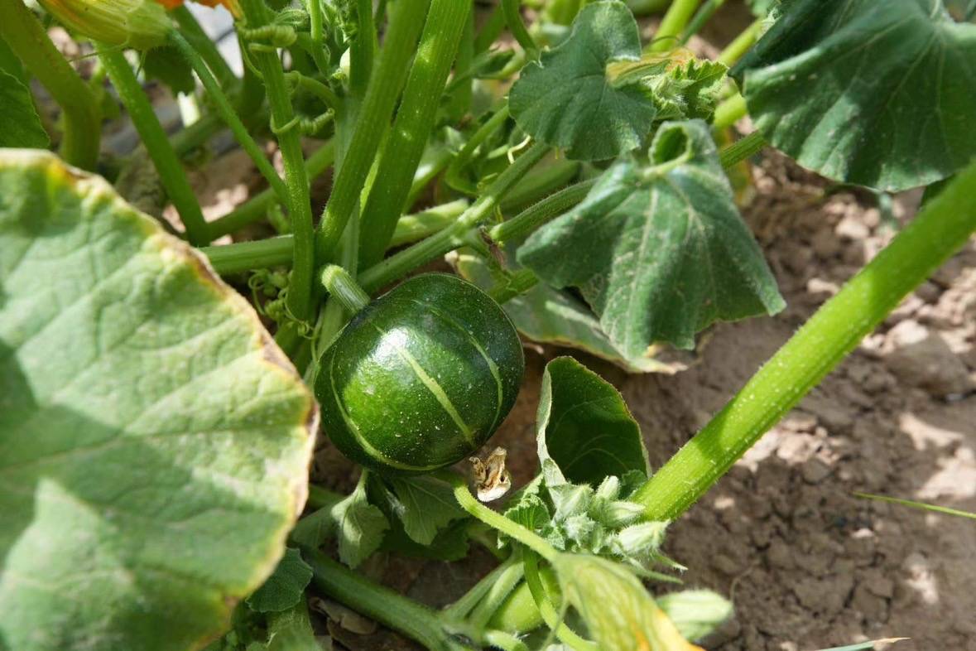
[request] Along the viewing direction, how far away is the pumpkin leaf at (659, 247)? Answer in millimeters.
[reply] Estimated at 737 mm.
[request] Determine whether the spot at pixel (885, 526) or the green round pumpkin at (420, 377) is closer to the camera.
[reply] Should be the green round pumpkin at (420, 377).
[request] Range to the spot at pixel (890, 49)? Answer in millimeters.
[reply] The camera is 757 mm from the spot at pixel (890, 49).
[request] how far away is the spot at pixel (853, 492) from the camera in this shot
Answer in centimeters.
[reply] I'd estimate 98.9 cm.
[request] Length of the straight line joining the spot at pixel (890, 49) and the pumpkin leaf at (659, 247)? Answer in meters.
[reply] Estimated: 0.152 m.
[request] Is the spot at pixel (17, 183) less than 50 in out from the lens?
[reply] yes
